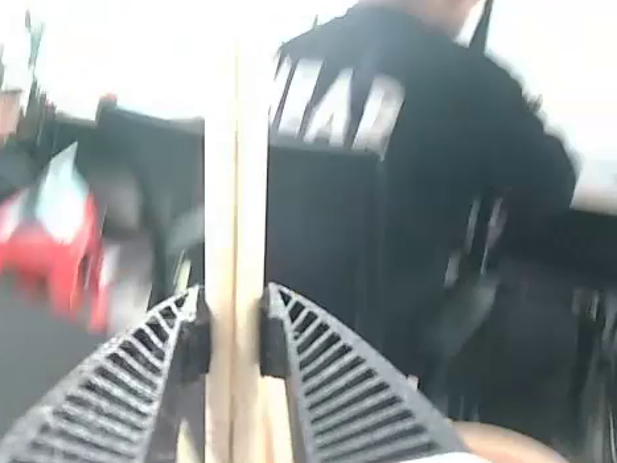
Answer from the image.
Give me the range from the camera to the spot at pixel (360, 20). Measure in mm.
The depth is 760 millimetres.
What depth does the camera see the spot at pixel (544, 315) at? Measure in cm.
128.2 centimetres, roughly.
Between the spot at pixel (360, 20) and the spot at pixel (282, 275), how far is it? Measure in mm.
I'd say 344 millimetres.
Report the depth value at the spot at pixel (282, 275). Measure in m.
That's 0.790 metres.
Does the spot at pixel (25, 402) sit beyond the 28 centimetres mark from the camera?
yes
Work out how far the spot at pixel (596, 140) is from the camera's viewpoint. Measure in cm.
Somewhere near 159.3 centimetres.
